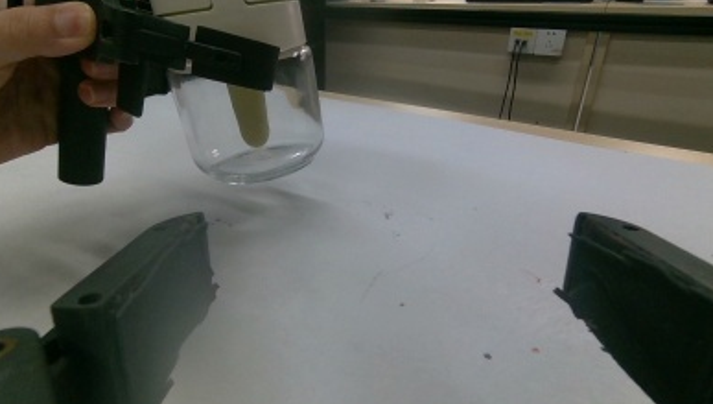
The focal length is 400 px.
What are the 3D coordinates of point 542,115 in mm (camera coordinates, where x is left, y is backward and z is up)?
(-663, -1432, 309)

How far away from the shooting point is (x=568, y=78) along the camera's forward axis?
1341 millimetres

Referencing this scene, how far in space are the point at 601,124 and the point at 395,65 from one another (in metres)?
0.776

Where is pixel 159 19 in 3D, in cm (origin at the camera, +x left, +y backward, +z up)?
(8.5, -17.1, 7.9)

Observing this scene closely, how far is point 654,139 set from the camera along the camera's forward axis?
1279 millimetres

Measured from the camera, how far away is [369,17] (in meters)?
1.576

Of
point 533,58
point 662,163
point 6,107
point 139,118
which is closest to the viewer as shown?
point 6,107

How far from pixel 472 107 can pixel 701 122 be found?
0.683 m

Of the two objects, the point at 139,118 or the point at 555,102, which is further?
the point at 555,102

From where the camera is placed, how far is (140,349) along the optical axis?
65 millimetres

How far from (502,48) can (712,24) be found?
0.549 metres

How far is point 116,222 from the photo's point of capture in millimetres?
273

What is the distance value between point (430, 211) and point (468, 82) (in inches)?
53.13

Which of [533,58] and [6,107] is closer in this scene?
[6,107]

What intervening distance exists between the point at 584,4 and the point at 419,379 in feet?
4.446

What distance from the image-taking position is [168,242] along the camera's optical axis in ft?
0.252

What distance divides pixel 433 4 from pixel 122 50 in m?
1.362

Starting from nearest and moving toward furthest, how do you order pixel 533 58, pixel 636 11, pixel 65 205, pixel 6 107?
pixel 6 107 → pixel 65 205 → pixel 636 11 → pixel 533 58

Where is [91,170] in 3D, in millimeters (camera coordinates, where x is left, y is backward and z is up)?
(157, -233, 19)

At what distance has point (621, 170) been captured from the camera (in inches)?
13.11

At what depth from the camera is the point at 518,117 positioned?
1.478 metres

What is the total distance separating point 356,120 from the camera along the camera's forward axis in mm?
462

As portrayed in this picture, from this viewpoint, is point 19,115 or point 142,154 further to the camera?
point 142,154
